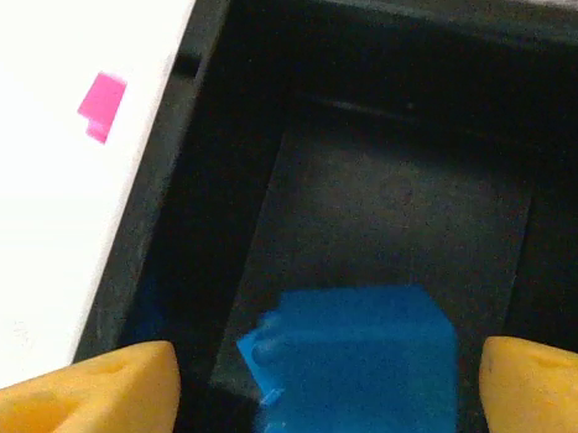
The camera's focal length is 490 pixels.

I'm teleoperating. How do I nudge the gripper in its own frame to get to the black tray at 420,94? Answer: 3.2 cm right / 2.9 cm up / 8.9 cm forward
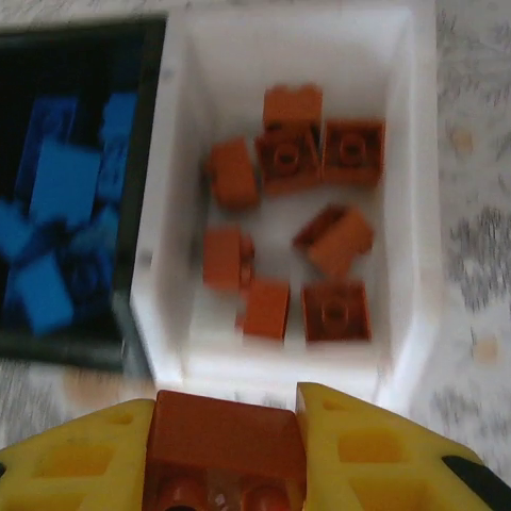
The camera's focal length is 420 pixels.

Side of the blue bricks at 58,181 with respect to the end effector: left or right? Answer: left
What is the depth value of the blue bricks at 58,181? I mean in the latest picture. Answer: approximately 22.5 cm
